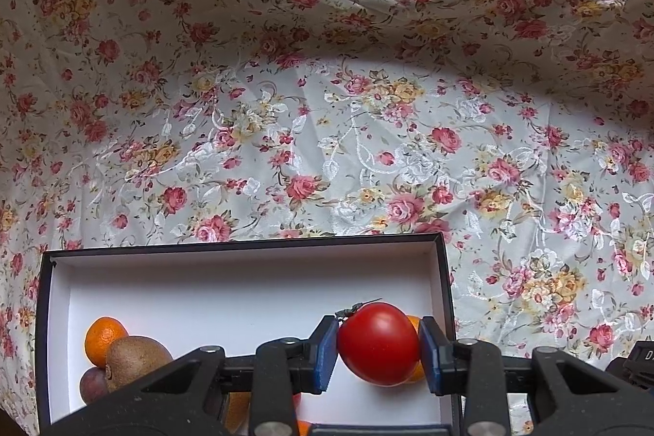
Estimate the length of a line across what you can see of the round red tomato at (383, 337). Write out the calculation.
Actual size ≈ 3.0 cm
Endpoints: (363, 379), (398, 308)
Size in pixels = √((398 − 363)² + (379 − 308)²) = 79 px
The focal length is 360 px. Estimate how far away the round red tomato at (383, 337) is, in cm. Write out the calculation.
Depth = focal length × actual size / size in pixels = 360 × 3.0 / 79 = 13.7 cm
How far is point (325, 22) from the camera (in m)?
0.29
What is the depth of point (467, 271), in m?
0.25
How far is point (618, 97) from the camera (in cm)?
29.8
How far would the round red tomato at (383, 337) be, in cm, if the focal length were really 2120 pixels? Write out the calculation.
Depth = focal length × actual size / size in pixels = 2120 × 3.0 / 79 = 80.5 cm
